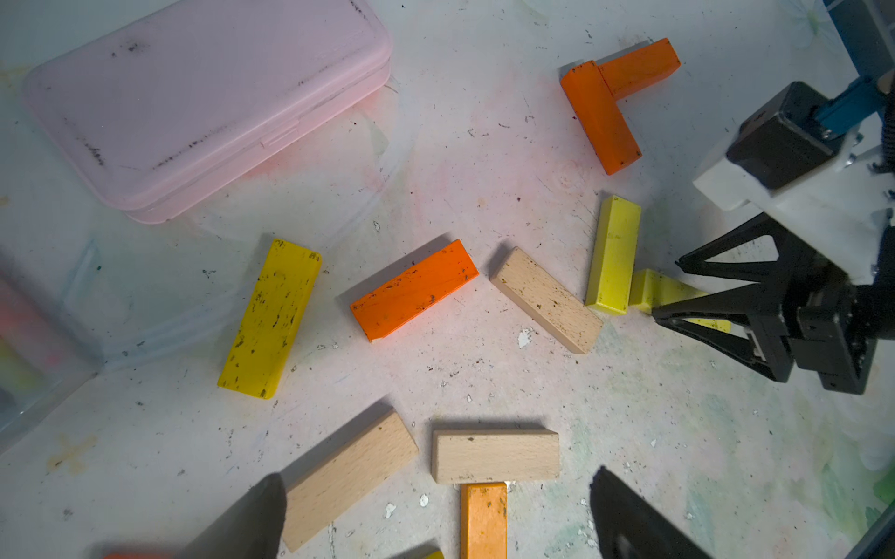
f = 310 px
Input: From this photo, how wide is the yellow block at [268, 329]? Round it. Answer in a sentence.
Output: The real width of the yellow block at [268, 329] is roughly 3 cm.
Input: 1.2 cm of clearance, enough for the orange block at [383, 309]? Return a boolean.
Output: false
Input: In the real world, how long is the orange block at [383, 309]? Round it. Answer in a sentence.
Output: Based on the photo, the length of the orange block at [383, 309] is estimated at 9 cm.
